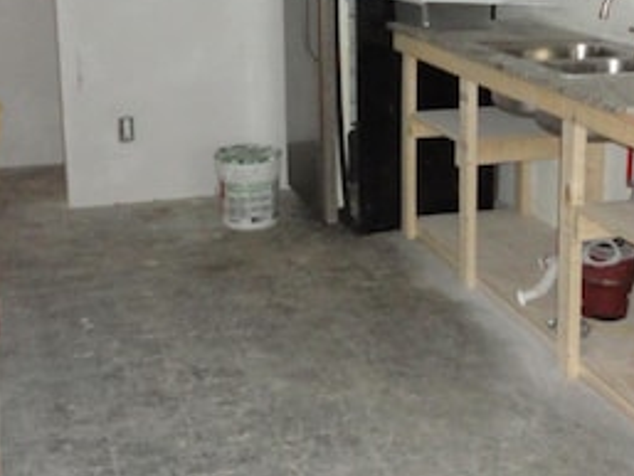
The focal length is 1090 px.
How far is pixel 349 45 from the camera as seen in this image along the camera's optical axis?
183 inches

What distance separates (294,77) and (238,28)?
1.54 ft

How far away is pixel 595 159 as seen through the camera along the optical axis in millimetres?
4052

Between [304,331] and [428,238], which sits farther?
[428,238]

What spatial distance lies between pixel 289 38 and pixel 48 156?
6.03 feet

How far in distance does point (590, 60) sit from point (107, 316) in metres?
1.96

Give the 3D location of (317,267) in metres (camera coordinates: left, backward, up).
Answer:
(0.00, -4.44, -0.11)

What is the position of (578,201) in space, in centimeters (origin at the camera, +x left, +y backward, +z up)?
(-78, -321, 11)

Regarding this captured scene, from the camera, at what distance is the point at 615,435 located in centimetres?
306

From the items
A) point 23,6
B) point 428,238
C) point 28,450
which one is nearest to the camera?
point 28,450

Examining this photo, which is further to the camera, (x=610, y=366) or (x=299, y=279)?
(x=299, y=279)

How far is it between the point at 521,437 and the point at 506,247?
1.44 m

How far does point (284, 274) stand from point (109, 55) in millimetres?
1621

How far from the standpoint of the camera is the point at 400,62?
465 centimetres

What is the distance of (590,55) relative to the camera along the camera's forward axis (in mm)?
3942

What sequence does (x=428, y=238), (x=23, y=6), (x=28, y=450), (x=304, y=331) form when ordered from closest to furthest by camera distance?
(x=28, y=450) < (x=304, y=331) < (x=428, y=238) < (x=23, y=6)

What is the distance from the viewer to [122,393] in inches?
135

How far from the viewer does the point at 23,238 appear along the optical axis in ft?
16.2

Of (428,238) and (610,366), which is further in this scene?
(428,238)

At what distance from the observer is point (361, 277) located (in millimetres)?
4320

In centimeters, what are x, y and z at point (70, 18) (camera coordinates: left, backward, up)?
(116, -518, 104)

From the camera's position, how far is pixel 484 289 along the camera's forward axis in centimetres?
409

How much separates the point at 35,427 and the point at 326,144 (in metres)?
2.03
